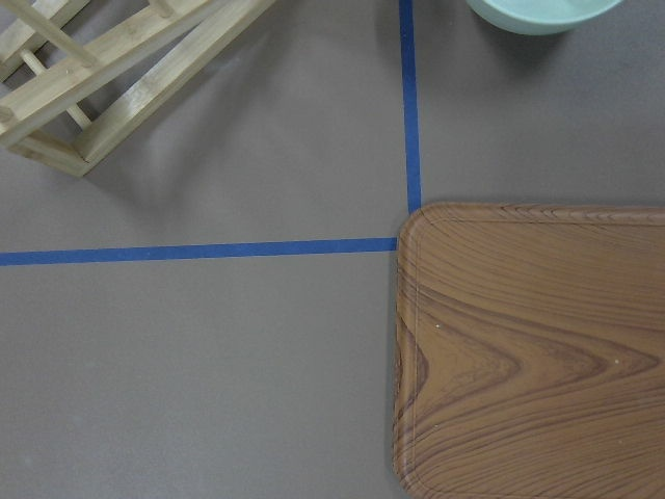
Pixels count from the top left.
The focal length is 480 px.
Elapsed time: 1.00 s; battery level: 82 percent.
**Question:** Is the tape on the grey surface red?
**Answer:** No, the tape is blue.

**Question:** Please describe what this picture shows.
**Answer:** The picture shows a grey surface marked with blue tape lines, with a brown wood-grain tray at the lower right, part of a light wooden rack at the upper left, and the edge of a pale green bowl at the top.

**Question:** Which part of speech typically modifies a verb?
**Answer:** An adverb typically modifies a verb.

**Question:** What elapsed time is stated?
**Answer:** The stated elapsed time is 1.00 s.

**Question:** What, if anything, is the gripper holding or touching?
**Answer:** Nothing visible; no gripper is in view.

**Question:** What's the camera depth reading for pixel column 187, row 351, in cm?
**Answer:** roughly 35.9 centimetres

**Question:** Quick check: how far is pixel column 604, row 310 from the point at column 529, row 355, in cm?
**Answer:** roughly 6.1 centimetres

